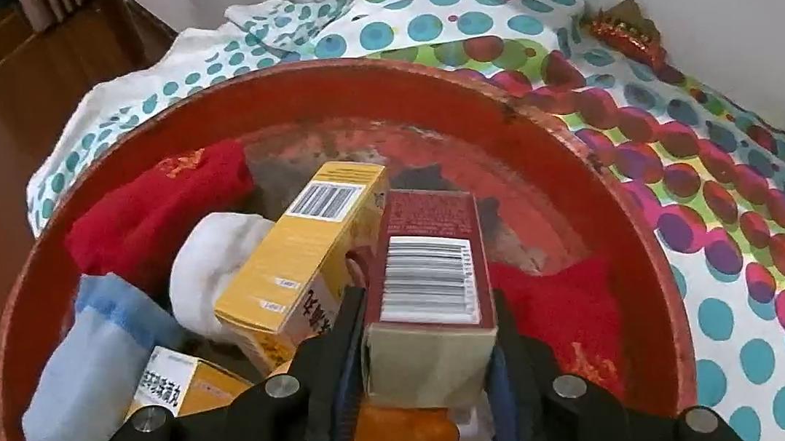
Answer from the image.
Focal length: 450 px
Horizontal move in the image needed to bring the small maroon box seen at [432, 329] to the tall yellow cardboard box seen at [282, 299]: left.
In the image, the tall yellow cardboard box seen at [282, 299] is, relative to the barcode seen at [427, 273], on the left.
